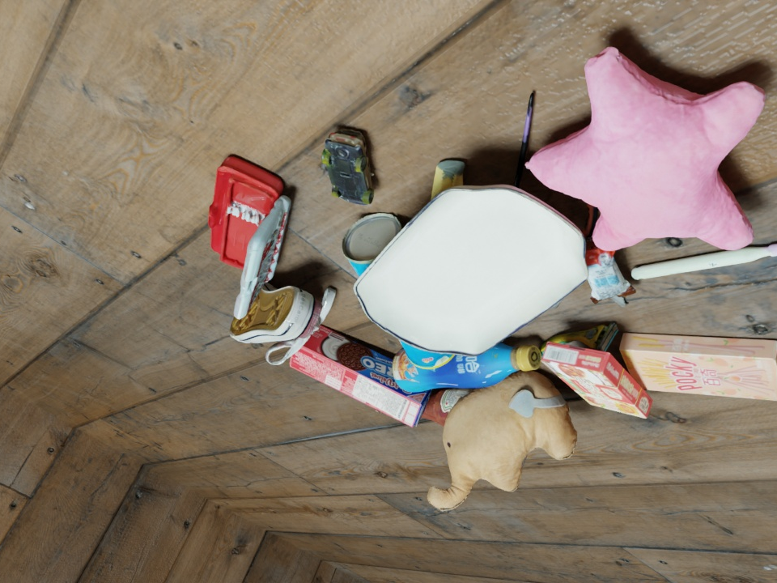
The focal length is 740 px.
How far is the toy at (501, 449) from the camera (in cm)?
98.0
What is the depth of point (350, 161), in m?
0.713
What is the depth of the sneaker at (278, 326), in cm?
98.2
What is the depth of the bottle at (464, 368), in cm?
95.3
